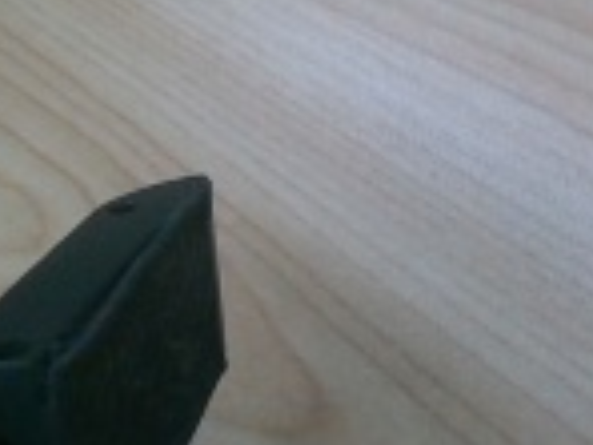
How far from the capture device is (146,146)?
0.468 feet

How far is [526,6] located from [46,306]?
97mm

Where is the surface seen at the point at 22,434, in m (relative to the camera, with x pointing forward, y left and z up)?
(0.067, 0.019, -0.015)

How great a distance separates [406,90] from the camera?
0.14 m

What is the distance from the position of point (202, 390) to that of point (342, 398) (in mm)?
29

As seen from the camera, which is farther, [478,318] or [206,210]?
[478,318]

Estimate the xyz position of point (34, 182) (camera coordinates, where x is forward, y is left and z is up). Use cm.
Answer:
(14.4, 3.9, 0.6)

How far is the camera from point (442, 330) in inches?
4.66

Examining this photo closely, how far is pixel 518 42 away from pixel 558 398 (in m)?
0.06

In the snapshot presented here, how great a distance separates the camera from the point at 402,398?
0.380ft

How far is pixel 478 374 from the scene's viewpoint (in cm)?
11.5

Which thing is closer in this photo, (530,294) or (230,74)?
(530,294)

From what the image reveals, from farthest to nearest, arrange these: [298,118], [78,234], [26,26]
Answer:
1. [26,26]
2. [298,118]
3. [78,234]

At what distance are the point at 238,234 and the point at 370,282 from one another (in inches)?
0.85

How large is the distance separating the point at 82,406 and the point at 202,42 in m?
0.09

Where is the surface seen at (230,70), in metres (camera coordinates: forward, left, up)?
(0.146, 0.010, 0.025)

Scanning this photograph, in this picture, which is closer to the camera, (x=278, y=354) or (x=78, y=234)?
(x=78, y=234)

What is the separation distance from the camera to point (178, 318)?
86 millimetres

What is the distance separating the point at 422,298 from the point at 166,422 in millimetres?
47

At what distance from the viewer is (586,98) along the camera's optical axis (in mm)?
129

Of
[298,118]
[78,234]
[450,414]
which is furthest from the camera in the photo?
[298,118]

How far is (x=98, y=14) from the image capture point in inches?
6.18

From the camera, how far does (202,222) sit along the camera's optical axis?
92mm
